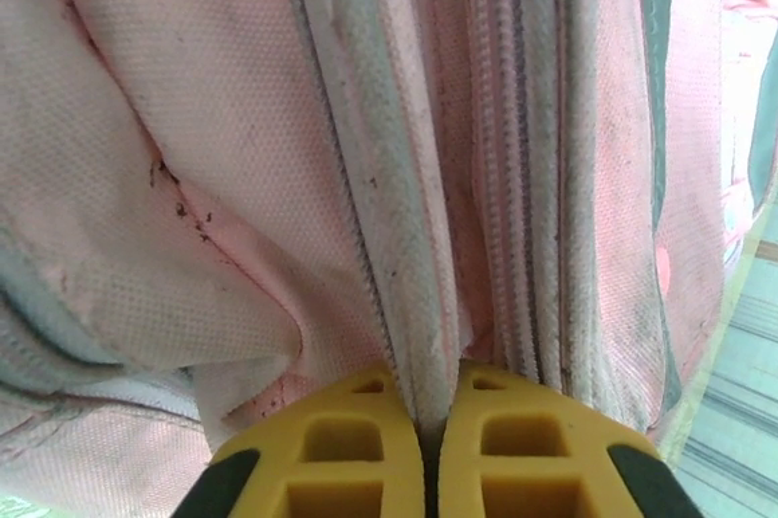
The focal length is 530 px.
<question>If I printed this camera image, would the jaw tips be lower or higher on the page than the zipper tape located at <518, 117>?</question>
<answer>lower</answer>
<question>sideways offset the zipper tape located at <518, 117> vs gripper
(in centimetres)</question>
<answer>right: 1.2cm</answer>
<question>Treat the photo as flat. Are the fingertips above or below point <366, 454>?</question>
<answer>above</answer>
